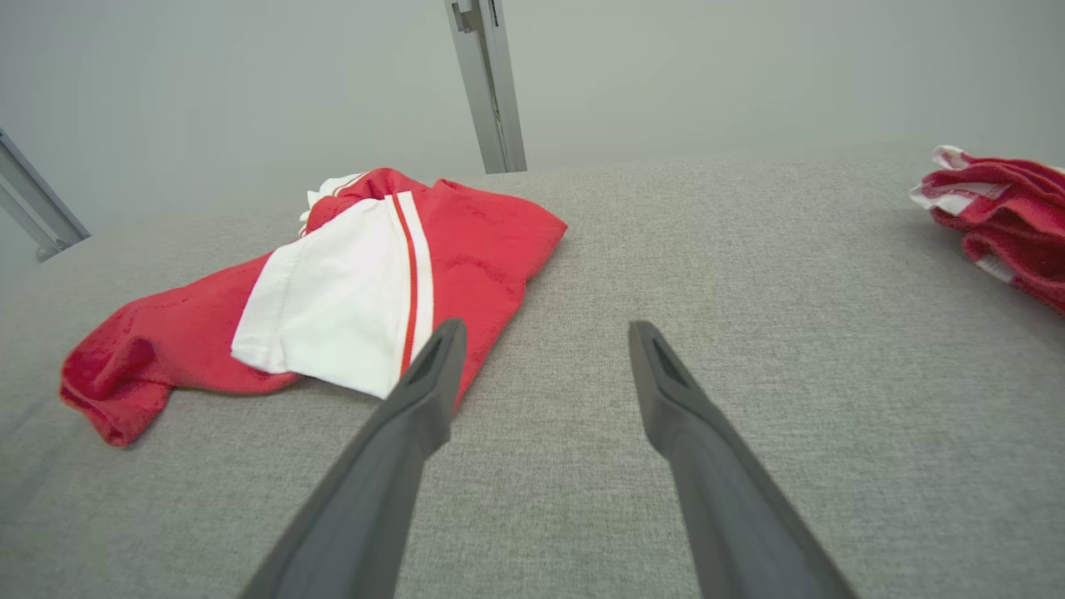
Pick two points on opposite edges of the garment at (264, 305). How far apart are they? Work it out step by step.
Physical size ≈ 26.5 cm
Endpoints: (92, 331), (542, 265)
Apparent size = √((542 - 92)² + (331 - 265)²) = 455 px
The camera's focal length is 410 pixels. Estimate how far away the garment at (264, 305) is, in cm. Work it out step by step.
Depth = focal length · physical size / apparent size = 410 · 26.5 / 455 = 23.9 cm
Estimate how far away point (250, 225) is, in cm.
39.3
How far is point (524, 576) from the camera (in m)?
0.141
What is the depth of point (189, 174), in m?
0.793
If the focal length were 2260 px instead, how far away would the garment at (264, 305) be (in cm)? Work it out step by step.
Depth = focal length · physical size / apparent size = 2260 · 26.5 / 455 = 131.6 cm
